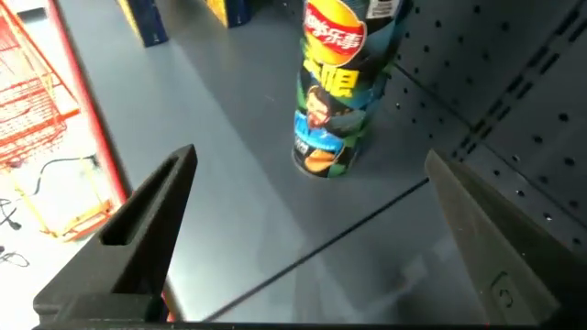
**Point (487,203) is less than 1.8 inches from camera, true? Reply YES or NO.**
NO.

**Point (224,94) is less than 20 inches from camera, true? Reply YES or NO.**
YES.

**Point (97,265) is less than 4 inches from camera, true? Reply YES or NO.**
YES.

**Point (262,141) is less than 10 inches from camera, true? Reply YES or NO.**
NO.

